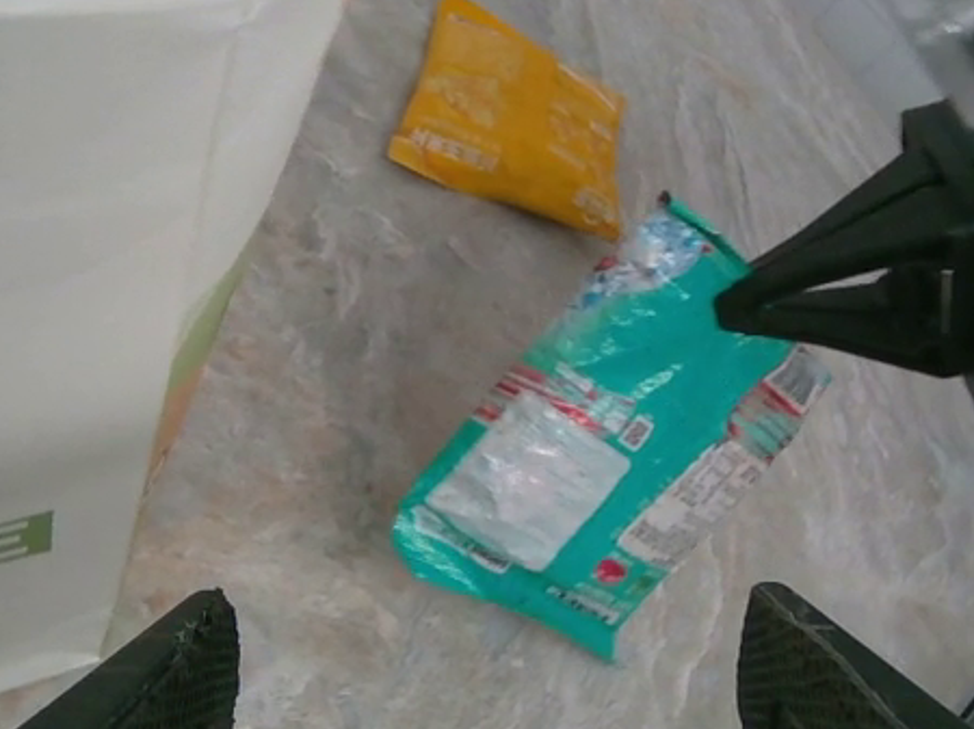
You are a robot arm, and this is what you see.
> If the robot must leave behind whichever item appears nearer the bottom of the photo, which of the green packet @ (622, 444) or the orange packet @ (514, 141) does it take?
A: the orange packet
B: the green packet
A
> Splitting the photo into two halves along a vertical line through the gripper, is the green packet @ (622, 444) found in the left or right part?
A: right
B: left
A
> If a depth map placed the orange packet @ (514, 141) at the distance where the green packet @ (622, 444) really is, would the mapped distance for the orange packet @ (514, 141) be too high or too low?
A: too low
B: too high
A
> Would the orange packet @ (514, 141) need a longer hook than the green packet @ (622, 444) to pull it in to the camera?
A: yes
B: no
A
